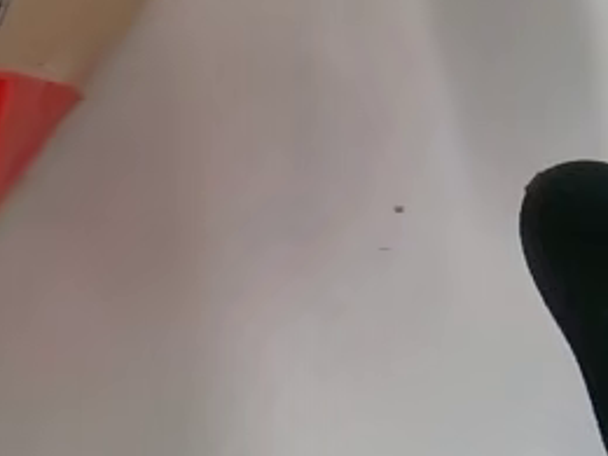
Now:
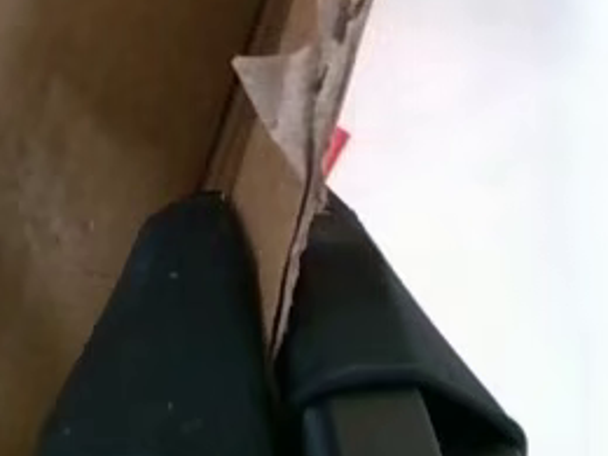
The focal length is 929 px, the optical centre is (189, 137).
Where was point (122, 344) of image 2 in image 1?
on the gripper
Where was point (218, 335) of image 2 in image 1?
on the gripper
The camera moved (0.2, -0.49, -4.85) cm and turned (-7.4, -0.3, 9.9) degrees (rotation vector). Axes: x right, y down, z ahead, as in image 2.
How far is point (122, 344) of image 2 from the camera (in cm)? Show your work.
Match in image 1: it moves with the camera, so can't triangulate
Estimated depth ≈ 6.4 cm
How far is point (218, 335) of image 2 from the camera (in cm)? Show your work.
Match in image 1: it moves with the camera, so can't triangulate
Estimated depth ≈ 6.5 cm
